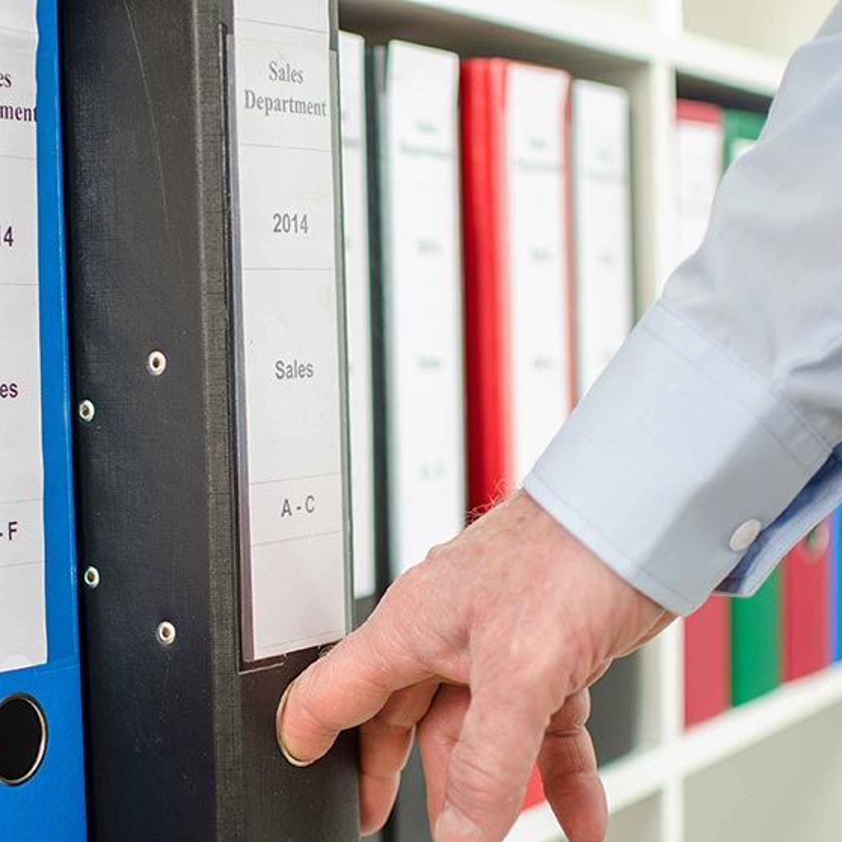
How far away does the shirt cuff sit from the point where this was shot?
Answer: 0.641 m
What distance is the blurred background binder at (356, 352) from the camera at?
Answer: 0.749 m
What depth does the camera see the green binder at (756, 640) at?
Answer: 0.997 m
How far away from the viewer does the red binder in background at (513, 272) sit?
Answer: 0.816 m
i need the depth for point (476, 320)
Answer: 0.820 m
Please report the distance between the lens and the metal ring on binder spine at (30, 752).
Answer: 0.638 m
